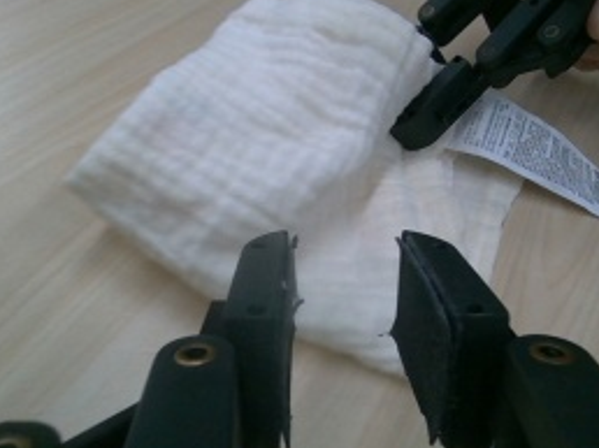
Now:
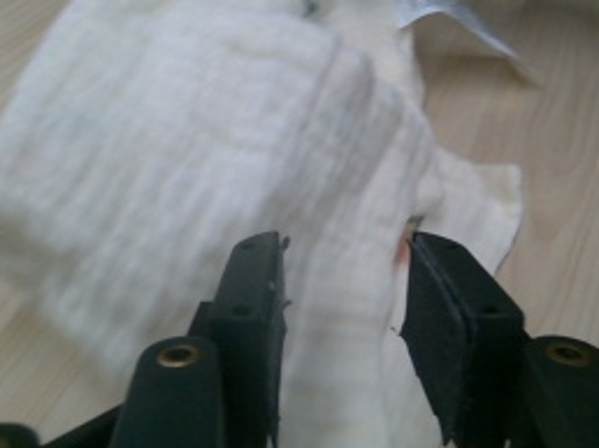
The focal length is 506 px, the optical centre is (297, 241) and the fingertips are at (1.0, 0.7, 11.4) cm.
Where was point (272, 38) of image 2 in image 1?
[365, 26]
